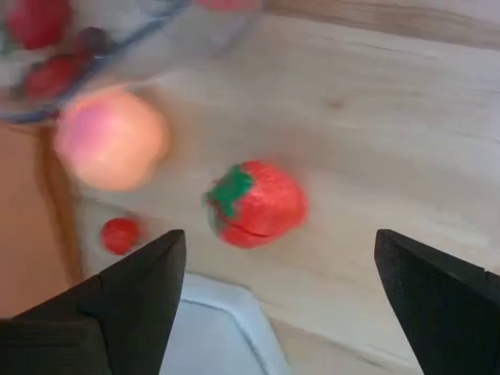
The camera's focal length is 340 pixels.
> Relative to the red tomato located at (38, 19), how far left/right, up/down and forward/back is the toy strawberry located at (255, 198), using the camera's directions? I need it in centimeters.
right 11.6, then down 9.4, then back 2.5
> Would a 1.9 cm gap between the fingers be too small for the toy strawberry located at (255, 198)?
yes
